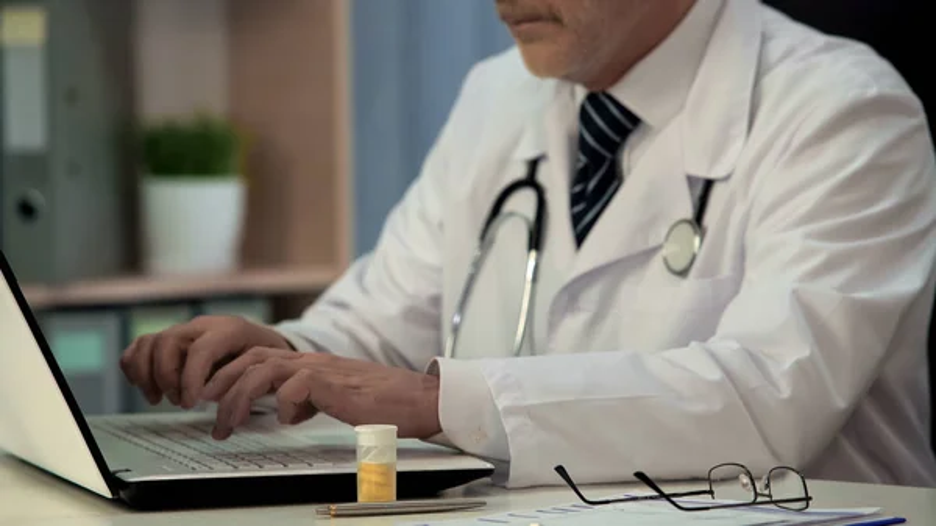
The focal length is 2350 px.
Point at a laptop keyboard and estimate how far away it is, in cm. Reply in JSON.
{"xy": [228, 450], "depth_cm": 192.1}
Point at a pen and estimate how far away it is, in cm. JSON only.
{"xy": [398, 508], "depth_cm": 172.0}
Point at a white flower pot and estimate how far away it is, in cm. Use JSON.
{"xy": [191, 223], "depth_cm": 368.0}
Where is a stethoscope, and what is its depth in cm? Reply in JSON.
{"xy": [673, 250], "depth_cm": 229.0}
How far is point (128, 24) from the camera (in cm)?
376.9
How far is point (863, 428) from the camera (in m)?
2.221
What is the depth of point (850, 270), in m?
2.093
